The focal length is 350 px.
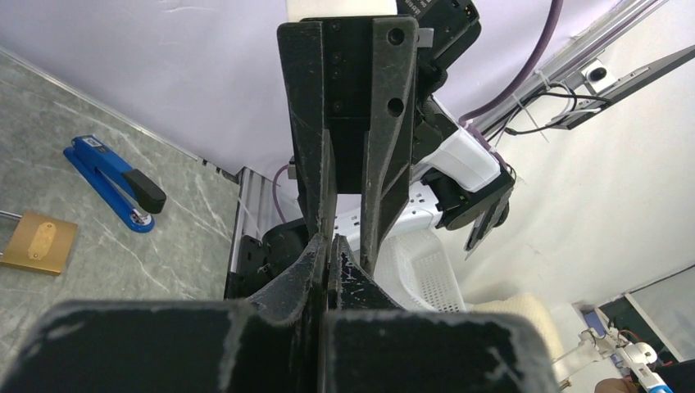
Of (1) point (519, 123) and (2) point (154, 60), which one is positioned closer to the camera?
(2) point (154, 60)

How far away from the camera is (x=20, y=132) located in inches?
17.71

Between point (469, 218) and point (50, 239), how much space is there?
53.2cm

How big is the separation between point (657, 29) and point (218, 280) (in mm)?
884

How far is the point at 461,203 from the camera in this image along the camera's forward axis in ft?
1.675

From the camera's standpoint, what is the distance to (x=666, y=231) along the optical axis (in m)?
1.612

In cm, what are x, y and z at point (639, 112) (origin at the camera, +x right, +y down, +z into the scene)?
(84.0, -24.7, 100.3)

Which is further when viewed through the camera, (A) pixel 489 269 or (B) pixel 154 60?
(A) pixel 489 269

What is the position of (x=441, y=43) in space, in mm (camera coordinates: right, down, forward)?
(68, -111, 252)

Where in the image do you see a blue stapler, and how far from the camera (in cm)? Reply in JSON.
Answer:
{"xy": [104, 158], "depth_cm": 46.3}

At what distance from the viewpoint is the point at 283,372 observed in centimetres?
5.4

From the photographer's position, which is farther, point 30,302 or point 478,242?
point 478,242

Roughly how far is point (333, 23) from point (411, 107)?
5.7cm

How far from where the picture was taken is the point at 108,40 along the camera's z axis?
0.552 m

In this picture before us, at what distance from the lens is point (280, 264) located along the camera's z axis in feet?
1.560

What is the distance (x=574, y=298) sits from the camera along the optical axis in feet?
6.762

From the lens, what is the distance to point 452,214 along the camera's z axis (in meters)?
0.517

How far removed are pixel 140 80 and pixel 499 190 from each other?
1.993 ft
